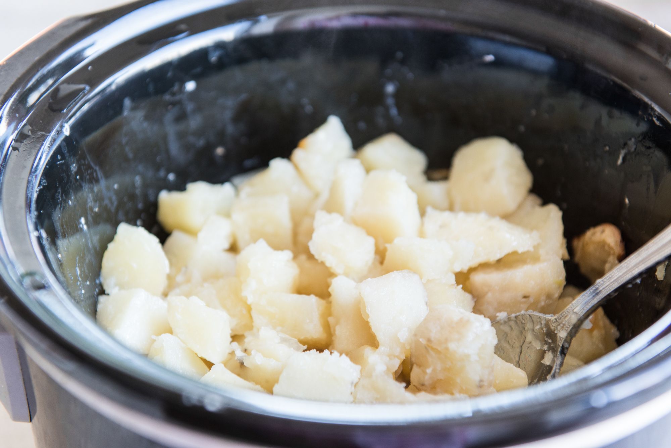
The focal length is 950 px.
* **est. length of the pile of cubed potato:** 20.4 cm
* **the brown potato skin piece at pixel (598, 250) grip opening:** 2.0 cm
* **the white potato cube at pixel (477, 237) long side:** 4.6 cm
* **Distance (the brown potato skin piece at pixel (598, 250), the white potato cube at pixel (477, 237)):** 5.1 cm
